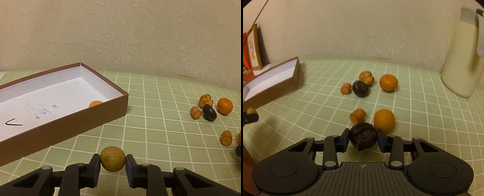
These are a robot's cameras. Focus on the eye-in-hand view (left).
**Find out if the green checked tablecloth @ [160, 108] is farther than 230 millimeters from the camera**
Yes.

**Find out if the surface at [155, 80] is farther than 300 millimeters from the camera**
Yes.

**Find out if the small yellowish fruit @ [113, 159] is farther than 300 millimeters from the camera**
No.

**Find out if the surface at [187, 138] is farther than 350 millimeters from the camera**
No.

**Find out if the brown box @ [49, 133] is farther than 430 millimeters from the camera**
No.

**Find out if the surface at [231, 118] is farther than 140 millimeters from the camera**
Yes.

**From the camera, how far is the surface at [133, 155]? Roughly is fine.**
227 millimeters.

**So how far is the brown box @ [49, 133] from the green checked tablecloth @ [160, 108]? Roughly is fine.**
233 millimeters.

